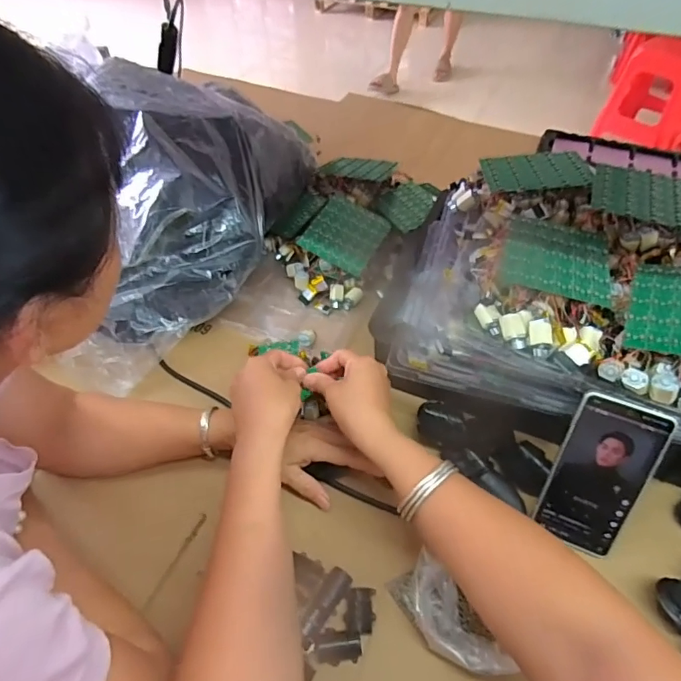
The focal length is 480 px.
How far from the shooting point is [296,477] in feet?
1.691

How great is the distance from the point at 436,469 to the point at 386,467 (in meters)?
0.046

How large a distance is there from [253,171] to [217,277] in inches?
6.84

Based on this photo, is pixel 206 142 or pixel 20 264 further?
pixel 206 142

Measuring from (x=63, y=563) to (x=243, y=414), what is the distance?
20.0 centimetres

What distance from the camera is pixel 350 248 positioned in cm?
73.1

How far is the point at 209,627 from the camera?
0.345 meters

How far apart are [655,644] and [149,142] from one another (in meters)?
0.746

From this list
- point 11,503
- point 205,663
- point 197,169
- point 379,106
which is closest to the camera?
point 205,663

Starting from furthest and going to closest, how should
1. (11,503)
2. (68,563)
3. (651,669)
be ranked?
(68,563)
(11,503)
(651,669)

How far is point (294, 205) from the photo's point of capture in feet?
2.608

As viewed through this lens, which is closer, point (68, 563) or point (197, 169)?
point (68, 563)

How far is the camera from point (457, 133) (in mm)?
1079

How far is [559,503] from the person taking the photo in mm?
481

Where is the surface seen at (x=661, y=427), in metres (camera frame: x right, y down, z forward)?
(0.285, 0.077, 0.426)

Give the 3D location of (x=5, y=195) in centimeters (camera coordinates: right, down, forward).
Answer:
(-15.2, -6.6, 22.1)

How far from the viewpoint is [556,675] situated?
31.5 centimetres

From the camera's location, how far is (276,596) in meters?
0.377

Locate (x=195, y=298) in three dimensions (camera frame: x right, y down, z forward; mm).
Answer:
(-194, -57, 647)

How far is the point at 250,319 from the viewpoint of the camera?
0.715 meters

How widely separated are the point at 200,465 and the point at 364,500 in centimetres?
19.0

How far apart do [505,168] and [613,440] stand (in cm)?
37.4

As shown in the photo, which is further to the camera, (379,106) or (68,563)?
(379,106)
